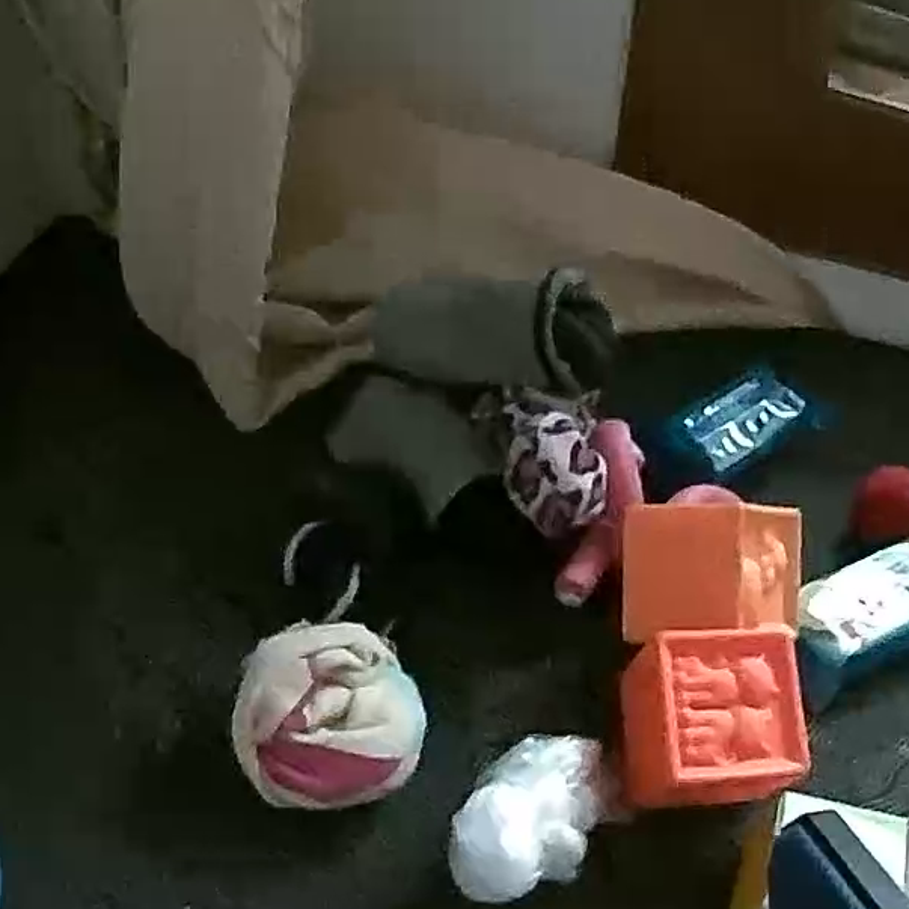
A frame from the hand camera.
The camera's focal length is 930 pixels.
Operator: Suppose I flip the picture like a mirror. Where does the pink-white ball land relative to the white wad: right or left?
Robot: right
Operator: Someone faces the lens and wants the leopard-print sock at (x=555, y=466). Starting from the pink-white ball, which way should they reach, their left or right?
Robot: left
